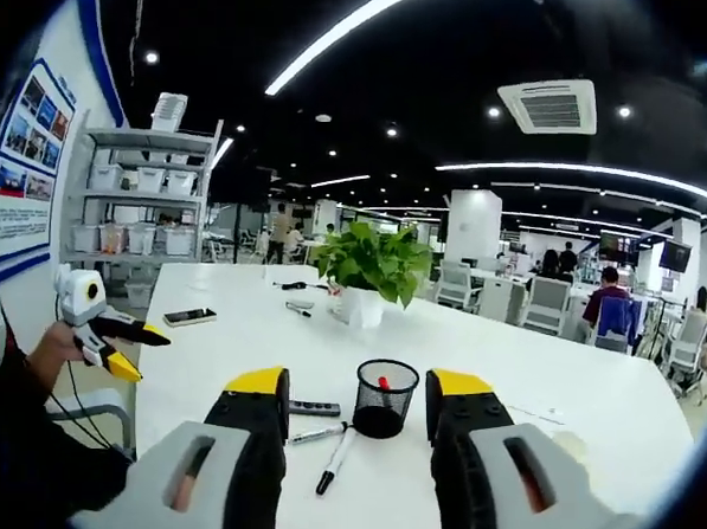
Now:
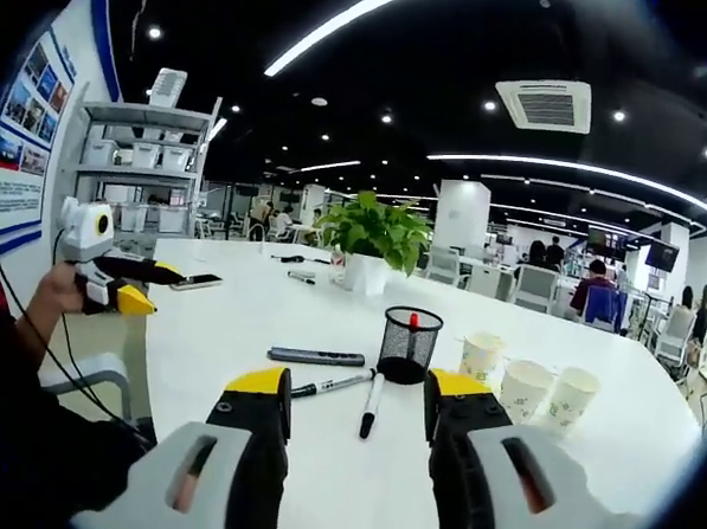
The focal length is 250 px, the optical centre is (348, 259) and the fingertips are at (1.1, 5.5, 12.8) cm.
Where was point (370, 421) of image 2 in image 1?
[329, 479]
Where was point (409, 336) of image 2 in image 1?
[381, 395]
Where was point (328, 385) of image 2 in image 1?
[297, 438]
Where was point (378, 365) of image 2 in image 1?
[353, 415]
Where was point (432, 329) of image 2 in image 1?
[405, 390]
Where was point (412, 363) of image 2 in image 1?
[391, 412]
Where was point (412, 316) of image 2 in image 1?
[381, 379]
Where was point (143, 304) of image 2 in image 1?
[132, 373]
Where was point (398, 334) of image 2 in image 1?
[370, 393]
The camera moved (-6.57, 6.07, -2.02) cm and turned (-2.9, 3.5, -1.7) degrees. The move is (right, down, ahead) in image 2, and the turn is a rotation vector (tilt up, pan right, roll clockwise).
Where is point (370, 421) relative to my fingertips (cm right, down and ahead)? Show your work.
In image 1: (329, 479)
Lens distortion: too large to triangulate
Depth ≈ 23.0 cm
Right of the camera ≈ 2.4 cm
Down from the camera ≈ 17.8 cm
Offset = (right, down, depth) - fingertips = (2.4, 17.8, 23.0) - (1.1, 5.5, 12.8) = (1.3, 12.3, 10.2) cm
If I closed now, would that point be between the fingertips? no
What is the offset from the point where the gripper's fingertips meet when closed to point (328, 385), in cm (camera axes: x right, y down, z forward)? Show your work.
In image 1: (297, 438)
Lens distortion: too large to triangulate
Depth ≈ 29.3 cm
Right of the camera ≈ -2.5 cm
Down from the camera ≈ 16.4 cm
Offset = (right, down, depth) - fingertips = (-2.5, 16.4, 29.3) - (1.1, 5.5, 12.8) = (-3.6, 10.9, 16.5) cm
If I closed now, would that point be between the fingertips? no
